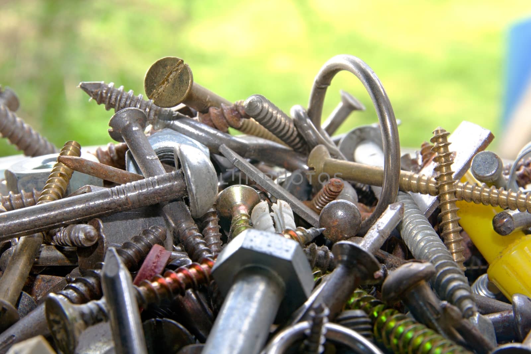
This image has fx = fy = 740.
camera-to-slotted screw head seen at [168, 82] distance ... 0.141 m
